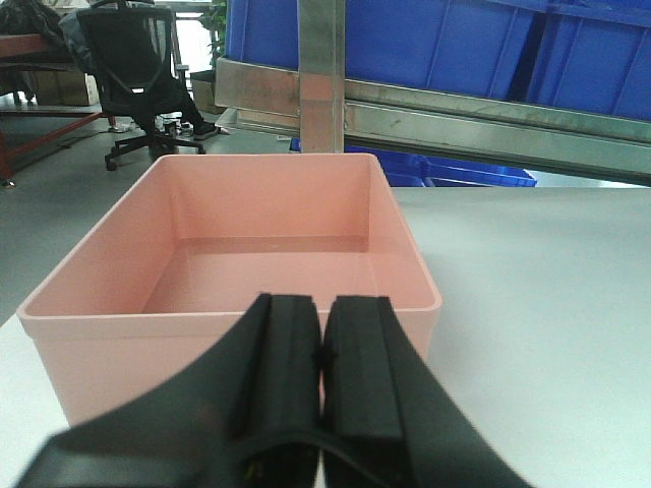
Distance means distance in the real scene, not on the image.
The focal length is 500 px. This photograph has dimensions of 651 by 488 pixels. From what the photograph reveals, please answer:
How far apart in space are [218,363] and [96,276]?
0.972 feet

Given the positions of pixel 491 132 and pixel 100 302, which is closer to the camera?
pixel 100 302

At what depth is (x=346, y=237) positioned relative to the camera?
555mm

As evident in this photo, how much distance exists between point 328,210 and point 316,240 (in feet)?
0.113

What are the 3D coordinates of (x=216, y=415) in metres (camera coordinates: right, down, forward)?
(-0.013, 0.026, 0.068)

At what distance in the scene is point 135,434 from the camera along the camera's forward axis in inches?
2.38

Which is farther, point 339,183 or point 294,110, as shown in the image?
point 294,110

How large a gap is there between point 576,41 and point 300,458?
32.46 inches

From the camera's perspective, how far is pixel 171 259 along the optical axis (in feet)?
1.674

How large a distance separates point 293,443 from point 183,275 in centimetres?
42.5

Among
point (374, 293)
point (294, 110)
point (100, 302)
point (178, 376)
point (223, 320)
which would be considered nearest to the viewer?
point (178, 376)

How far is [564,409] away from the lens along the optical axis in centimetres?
35.4

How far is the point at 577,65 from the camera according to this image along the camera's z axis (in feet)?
2.460

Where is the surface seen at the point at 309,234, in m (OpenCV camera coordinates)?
(-0.005, 0.014, 0.555)

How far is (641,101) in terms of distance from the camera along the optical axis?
72.9 cm

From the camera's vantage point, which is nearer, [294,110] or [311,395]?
[311,395]

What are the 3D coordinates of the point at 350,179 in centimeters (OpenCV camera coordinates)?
(3.8, -4.4, 52.3)

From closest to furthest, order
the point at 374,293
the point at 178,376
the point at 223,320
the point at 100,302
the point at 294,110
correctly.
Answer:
the point at 178,376 → the point at 223,320 → the point at 100,302 → the point at 374,293 → the point at 294,110

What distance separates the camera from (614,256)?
0.560 m

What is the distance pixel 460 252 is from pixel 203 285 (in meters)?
0.286

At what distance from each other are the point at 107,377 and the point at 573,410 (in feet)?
1.016

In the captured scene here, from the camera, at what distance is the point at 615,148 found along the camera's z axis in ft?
2.502

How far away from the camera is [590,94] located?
76.5 cm
